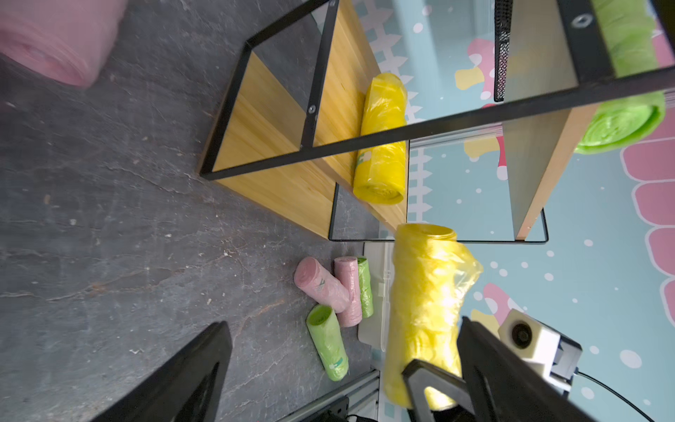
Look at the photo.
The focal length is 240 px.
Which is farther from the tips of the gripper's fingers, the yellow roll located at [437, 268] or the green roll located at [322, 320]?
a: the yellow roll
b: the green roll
b: the green roll
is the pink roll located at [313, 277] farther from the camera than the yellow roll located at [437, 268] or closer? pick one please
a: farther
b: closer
a: farther
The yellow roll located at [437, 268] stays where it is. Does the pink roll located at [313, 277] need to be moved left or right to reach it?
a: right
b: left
a: right
